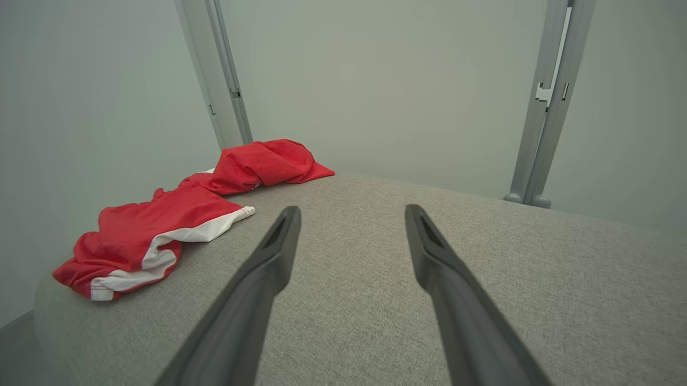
Check if the spot at (315, 366) is closer to camera than the spot at (603, 254). (yes/no) Yes
Find the distance between the spot at (148, 146) and the camera. In m, please. Tell me briefly. Measured from the camera, the spot at (148, 146) is 0.711 meters away.
how far away is the spot at (435, 69) from the spot at (70, 303)
In m, please. Tell me briefly. distance from the spot at (70, 303) to the spot at (435, 69) is roughly 0.702 meters
